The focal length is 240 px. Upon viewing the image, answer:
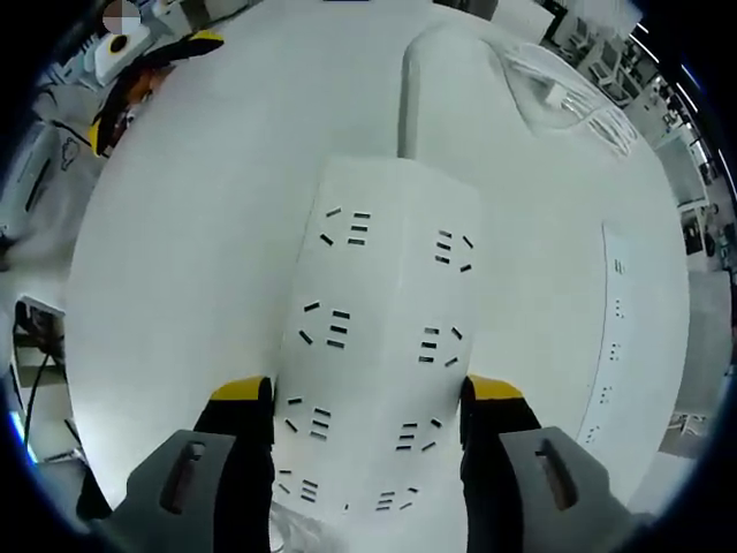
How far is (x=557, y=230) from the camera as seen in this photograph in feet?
0.475

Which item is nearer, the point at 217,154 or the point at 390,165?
the point at 390,165

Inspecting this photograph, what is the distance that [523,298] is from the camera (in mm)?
134

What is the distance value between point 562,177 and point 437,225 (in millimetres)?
165

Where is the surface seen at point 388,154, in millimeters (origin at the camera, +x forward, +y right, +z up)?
(154, 15, 83)

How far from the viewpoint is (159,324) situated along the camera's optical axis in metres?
0.128

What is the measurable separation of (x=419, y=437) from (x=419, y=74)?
279mm

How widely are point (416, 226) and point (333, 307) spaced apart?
5.2 cm

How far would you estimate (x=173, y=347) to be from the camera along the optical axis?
0.127 m

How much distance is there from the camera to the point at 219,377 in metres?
0.127

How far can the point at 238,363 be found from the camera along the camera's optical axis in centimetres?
12.9

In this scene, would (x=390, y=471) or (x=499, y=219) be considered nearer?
(x=390, y=471)

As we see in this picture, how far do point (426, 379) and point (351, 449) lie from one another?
47 millimetres

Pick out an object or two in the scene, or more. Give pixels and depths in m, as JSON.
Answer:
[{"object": "power strip", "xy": [380, 346], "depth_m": 0.098}]

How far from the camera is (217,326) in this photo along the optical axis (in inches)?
5.18

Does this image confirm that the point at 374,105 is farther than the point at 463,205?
Yes

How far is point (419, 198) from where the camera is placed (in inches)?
4.41

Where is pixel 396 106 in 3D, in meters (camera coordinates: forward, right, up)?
(0.162, 0.024, 0.136)
